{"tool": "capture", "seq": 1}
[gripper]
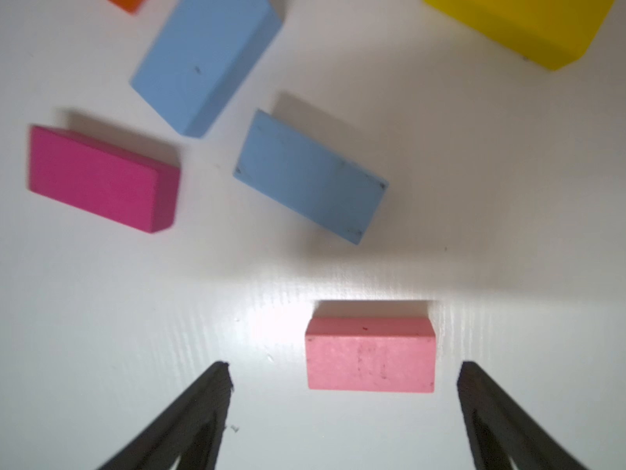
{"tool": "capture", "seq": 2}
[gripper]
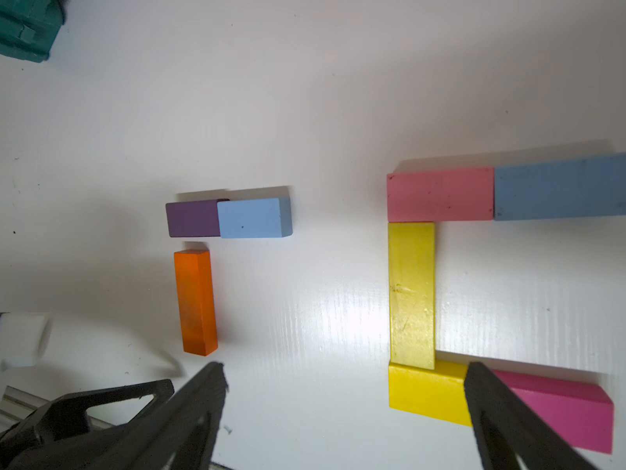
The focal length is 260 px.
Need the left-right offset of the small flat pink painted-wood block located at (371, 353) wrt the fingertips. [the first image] 1.4 cm to the right
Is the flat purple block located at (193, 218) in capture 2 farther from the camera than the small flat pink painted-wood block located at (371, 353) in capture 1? Yes
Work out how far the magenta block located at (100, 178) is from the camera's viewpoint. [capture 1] Approximately 11.4 cm
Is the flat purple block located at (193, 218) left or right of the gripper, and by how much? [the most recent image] 12.6 cm to the left
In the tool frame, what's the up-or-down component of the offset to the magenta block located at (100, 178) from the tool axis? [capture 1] 5.7 cm up
